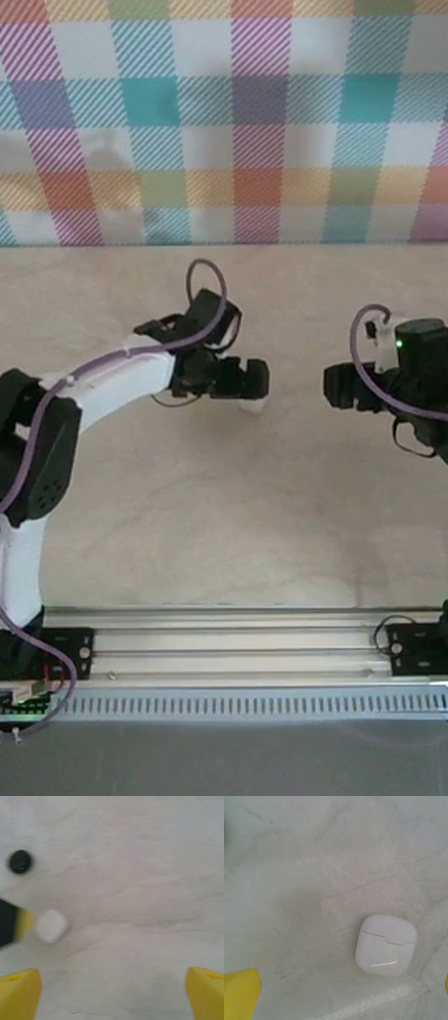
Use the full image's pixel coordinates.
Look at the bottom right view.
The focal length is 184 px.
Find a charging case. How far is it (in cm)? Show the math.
Location: (386, 944)
Opposite edges: (378, 974), (393, 916)
Size in the image = sqrt((393 - 378)^2 + (974 - 916)^2) = 60 px
Real size ≈ 4.8 cm
Distance = focal length * real size / size in the image = 184 * 4.8 / 60 = 14.7 cm
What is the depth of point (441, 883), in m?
0.169
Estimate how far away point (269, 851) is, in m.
0.129
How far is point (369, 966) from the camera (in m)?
0.143
